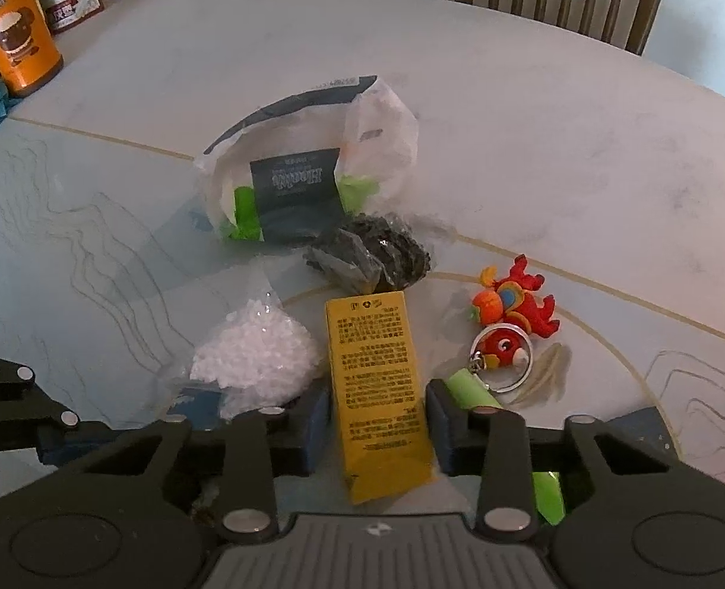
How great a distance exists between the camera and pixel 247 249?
0.757ft

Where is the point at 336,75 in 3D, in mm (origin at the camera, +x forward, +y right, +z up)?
(315, -21, 169)

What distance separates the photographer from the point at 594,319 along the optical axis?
0.640ft

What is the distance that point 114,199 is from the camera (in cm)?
26.4

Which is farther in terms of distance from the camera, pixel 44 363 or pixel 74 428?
pixel 44 363

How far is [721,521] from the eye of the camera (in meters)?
0.043

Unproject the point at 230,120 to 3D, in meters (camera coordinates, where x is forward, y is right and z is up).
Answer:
(0.296, -0.097, 0.126)

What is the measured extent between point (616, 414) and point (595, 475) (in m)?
0.132

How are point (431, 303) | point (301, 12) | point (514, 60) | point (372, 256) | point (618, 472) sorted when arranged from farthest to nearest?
point (301, 12) > point (514, 60) > point (431, 303) > point (372, 256) > point (618, 472)

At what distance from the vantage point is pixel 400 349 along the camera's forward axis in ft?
0.478

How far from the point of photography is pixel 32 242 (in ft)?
0.830

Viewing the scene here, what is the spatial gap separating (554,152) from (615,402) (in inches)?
6.41

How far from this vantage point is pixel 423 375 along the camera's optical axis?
0.188 metres

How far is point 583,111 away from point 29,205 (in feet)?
1.418

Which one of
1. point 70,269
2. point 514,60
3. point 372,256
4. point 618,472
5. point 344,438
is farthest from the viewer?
point 514,60

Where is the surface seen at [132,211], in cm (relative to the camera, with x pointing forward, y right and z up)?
(25.6, -14.9, 5.3)

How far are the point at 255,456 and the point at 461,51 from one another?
0.355 m

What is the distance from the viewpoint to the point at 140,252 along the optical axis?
237 mm

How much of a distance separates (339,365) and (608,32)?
0.989m

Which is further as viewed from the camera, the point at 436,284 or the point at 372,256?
the point at 436,284

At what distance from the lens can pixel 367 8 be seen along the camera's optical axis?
1.250 feet

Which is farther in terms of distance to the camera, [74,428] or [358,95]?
[358,95]

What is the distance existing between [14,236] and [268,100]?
0.224 m
